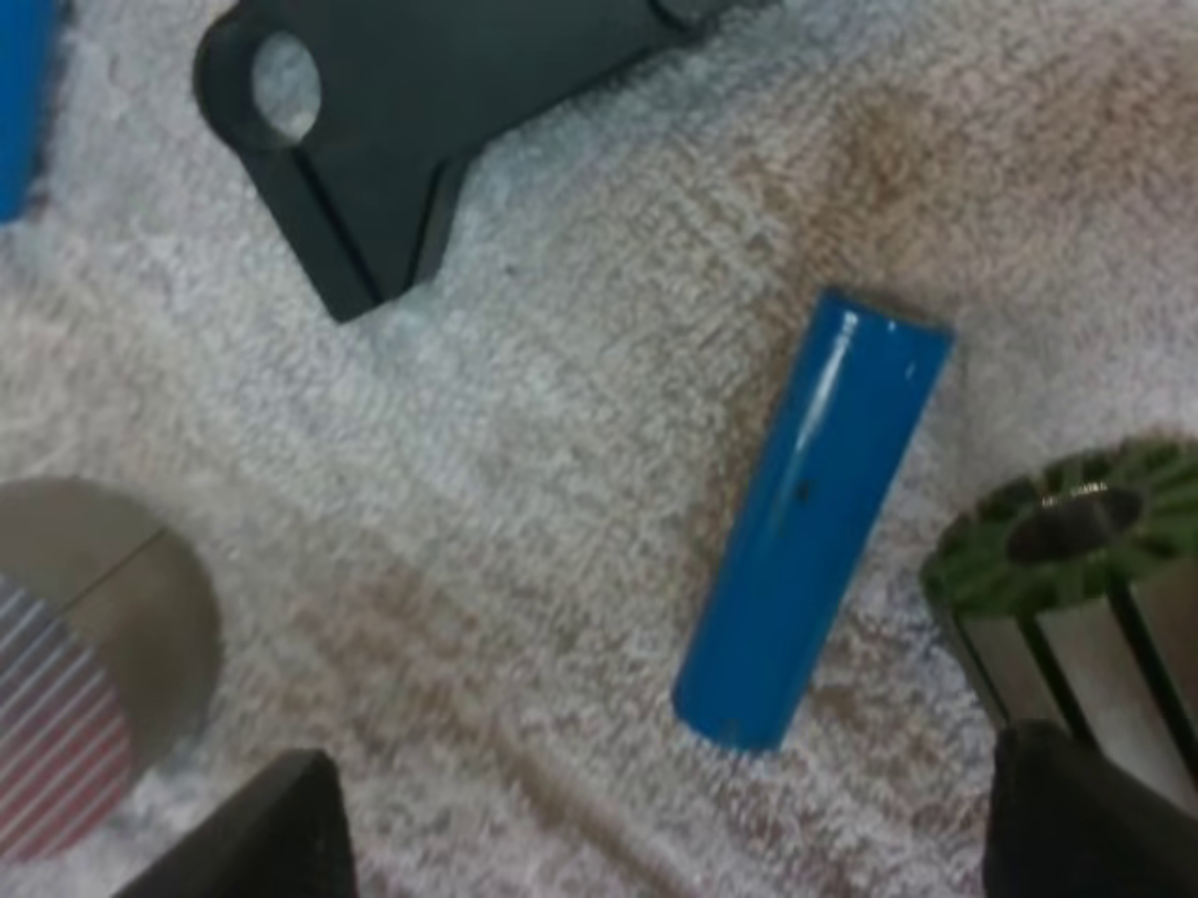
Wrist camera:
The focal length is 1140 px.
Quick one: depth of the blue cylinder near 867,369? Answer in a sentence.
Along the camera's viewing axis, the blue cylinder near 867,369 is 5.6 inches out.
how long the blue cylinder near 867,369 is? Answer in a sentence.
Measured along its longest side, the blue cylinder near 867,369 is about 2.5 inches.
Jaw opening for the blue cylinder near 867,369? Answer in a sentence.
The breadth of the blue cylinder near 867,369 is about 0.7 inches.
Let me know the depth of the black bracket. Answer in a sentence.
Looking through the camera, the black bracket is about 5.6 inches away.
